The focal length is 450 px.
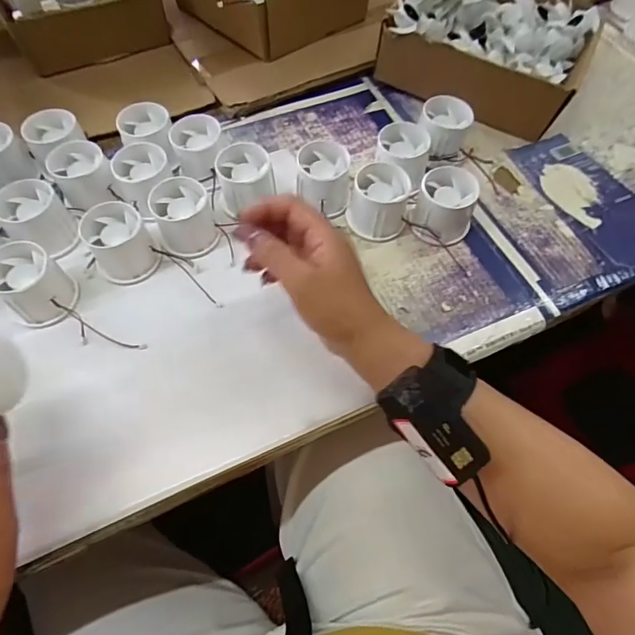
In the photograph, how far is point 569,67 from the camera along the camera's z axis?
0.509 m

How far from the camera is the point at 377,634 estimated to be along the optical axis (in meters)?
0.360

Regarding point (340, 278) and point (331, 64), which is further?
point (331, 64)

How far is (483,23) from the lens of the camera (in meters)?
0.533

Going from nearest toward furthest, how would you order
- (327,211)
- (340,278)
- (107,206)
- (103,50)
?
(340,278) < (107,206) < (327,211) < (103,50)

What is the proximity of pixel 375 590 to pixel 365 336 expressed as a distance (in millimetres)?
253

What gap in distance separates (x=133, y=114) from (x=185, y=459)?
34.8 cm

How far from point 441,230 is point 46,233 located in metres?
0.358

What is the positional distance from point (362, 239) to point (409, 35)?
228mm

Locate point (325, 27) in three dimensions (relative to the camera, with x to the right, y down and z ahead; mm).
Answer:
(11, -397, 614)

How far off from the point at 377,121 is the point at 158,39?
12.77 inches

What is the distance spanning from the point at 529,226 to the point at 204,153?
0.327m

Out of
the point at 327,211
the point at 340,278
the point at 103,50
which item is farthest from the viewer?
the point at 103,50

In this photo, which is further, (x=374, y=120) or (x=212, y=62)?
(x=212, y=62)

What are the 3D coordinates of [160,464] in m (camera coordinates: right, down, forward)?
(-0.122, 0.114, 0.348)

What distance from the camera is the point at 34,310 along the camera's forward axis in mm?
368

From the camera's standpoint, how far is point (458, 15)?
53.0 centimetres

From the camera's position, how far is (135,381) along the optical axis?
1.214ft

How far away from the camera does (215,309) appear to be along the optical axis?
39.7 centimetres

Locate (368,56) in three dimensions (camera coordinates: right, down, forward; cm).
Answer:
(5.9, -30.2, 51.9)

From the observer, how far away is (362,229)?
0.430 meters

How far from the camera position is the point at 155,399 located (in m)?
0.367
